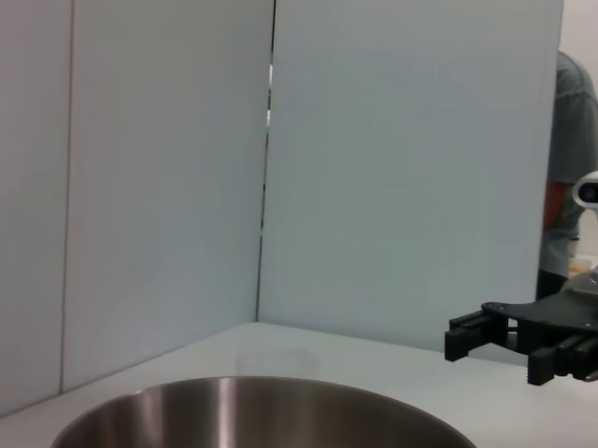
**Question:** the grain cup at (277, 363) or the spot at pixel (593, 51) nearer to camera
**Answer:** the grain cup at (277, 363)

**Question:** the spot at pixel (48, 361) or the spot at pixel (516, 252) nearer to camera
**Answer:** the spot at pixel (48, 361)

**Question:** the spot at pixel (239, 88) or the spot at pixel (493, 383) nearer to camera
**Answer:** the spot at pixel (493, 383)

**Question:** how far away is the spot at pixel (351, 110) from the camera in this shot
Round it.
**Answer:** 90 centimetres

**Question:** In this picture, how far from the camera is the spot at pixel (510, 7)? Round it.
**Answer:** 81 centimetres

